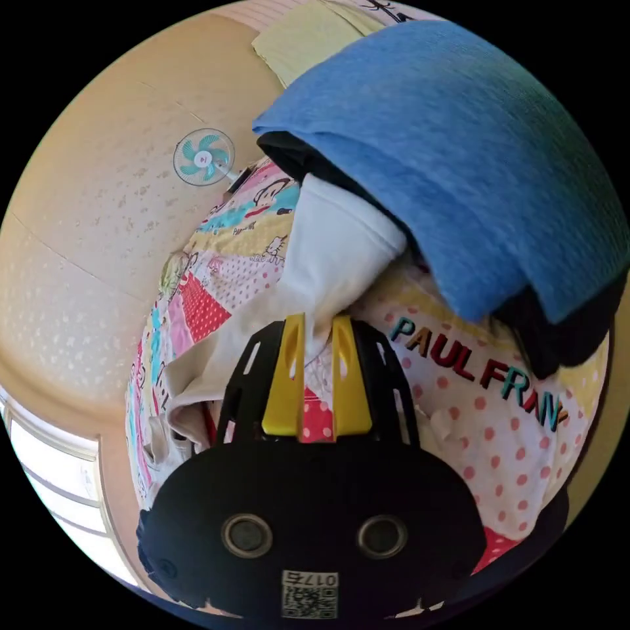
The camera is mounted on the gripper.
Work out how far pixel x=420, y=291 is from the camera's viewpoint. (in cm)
Maybe 12.9 cm.
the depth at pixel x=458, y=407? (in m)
Pixel x=458, y=407 sits about 0.083 m away.
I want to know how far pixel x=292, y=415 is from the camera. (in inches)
Roughly 2.5 in from the viewpoint.
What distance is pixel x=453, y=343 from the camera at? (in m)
It's roughly 0.103 m from the lens.
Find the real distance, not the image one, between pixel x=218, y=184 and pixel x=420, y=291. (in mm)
1369 mm
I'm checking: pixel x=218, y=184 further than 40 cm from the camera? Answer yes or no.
Yes
